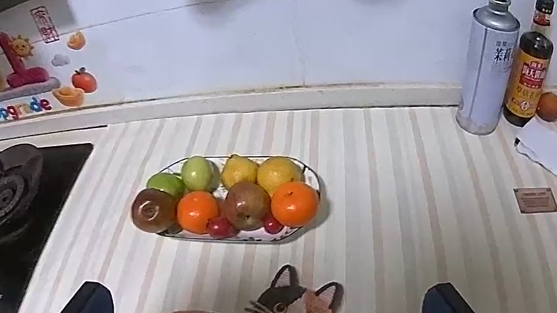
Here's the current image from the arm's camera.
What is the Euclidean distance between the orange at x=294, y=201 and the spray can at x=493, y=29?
39.1 centimetres
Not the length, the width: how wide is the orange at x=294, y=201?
6.2 centimetres
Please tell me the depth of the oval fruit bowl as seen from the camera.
53.6 centimetres
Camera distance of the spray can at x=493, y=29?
47.2 centimetres
